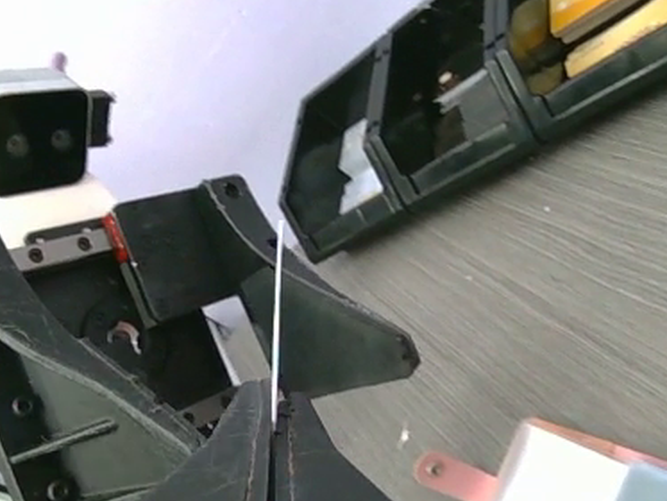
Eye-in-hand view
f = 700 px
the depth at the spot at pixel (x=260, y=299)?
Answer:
The spot at pixel (x=260, y=299) sits about 10.9 in away.
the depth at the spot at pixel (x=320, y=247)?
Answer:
The spot at pixel (x=320, y=247) sits about 25.2 in away.
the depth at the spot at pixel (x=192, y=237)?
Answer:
The spot at pixel (x=192, y=237) sits about 11.3 in away.
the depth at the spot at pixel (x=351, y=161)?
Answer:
The spot at pixel (x=351, y=161) sits about 28.1 in away.
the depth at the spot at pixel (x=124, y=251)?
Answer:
The spot at pixel (x=124, y=251) sits about 10.5 in away.
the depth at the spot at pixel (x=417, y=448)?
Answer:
The spot at pixel (x=417, y=448) sits about 18.7 in away.
